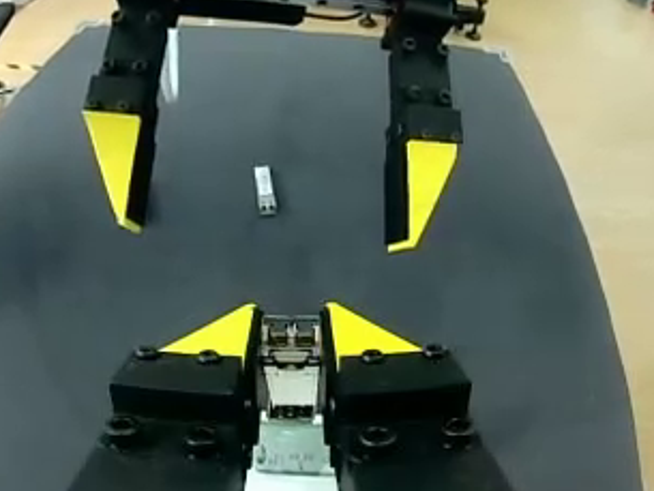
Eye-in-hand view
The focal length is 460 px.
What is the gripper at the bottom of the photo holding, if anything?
It is holding a metallic, silvery device between its fingers.
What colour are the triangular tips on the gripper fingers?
The triangular tips are yellow.
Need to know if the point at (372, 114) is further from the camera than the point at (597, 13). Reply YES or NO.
NO
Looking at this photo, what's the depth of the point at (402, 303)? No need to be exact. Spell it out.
Fourteen inches
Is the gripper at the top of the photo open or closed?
The gripper at the top is open, with its two fingers spread wide apart.
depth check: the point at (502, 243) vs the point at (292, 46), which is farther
The point at (292, 46)
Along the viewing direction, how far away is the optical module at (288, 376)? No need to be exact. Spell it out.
Five inches
